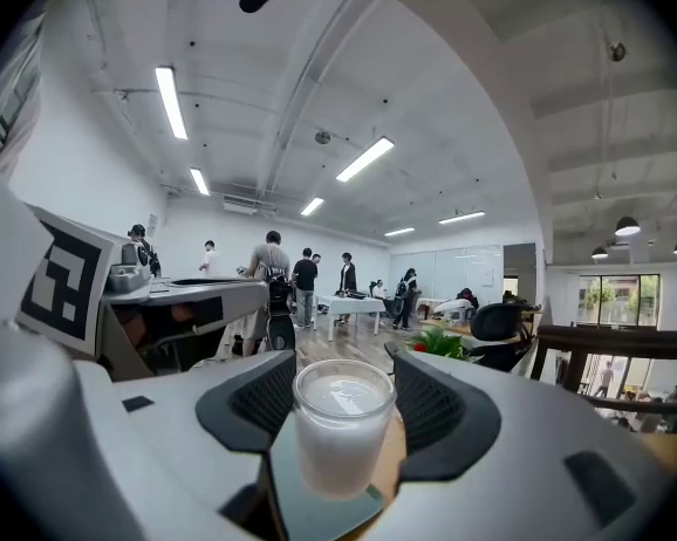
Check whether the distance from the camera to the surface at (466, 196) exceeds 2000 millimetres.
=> yes
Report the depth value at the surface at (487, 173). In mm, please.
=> 2888 millimetres
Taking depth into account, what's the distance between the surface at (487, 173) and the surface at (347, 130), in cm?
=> 317.4 centimetres
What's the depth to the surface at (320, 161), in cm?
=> 354.1 centimetres
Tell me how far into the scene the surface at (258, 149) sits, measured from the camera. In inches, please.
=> 117.4 inches
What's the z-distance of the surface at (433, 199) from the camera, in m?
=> 4.497 metres
